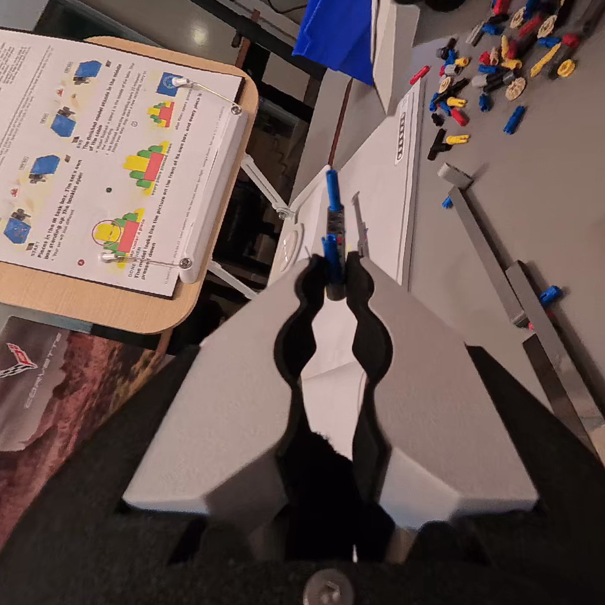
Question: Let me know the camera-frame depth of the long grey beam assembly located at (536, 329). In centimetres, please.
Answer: 16.8 cm

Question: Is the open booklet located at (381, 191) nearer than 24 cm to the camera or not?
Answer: no

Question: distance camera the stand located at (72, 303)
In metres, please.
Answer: 0.442 m

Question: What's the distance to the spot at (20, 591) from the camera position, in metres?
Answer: 0.056 m

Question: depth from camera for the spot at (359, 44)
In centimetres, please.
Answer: 43.1 cm

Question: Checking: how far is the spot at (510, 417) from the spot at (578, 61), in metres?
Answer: 0.220 m

